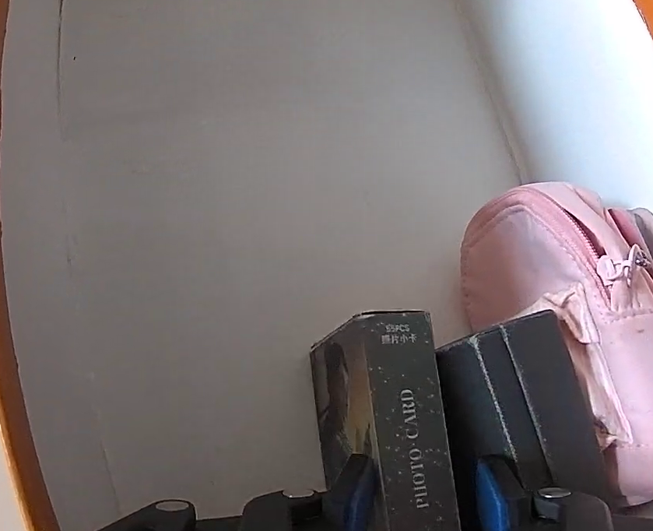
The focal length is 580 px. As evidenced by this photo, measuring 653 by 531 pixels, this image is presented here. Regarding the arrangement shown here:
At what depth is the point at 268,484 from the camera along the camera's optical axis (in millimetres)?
209

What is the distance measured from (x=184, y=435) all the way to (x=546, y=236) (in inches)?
5.92

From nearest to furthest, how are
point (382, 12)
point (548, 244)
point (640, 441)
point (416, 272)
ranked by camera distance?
point (640, 441)
point (548, 244)
point (416, 272)
point (382, 12)

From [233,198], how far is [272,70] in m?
0.068

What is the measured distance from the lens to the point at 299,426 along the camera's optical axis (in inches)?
8.62

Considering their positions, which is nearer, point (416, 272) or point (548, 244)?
point (548, 244)

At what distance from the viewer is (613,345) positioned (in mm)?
170

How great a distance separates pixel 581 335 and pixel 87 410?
168mm

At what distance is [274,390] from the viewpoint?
0.221 meters

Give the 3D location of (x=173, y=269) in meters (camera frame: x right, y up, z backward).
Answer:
(-0.060, -0.001, -0.225)

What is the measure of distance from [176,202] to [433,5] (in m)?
0.179

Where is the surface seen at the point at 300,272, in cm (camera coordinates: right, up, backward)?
(-1.1, -0.3, -23.8)

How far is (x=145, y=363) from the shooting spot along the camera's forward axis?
0.212 meters

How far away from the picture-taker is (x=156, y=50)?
251mm

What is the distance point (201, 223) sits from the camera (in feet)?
0.766

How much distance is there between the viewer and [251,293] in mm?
230

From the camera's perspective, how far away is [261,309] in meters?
0.229

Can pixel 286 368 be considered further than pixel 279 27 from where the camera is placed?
No

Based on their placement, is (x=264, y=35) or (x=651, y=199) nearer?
(x=651, y=199)

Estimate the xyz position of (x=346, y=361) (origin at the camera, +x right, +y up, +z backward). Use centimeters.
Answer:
(0.6, -3.0, -17.9)

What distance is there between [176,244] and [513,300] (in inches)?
5.21

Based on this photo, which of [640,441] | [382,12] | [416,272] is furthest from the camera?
[382,12]

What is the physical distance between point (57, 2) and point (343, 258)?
182 mm
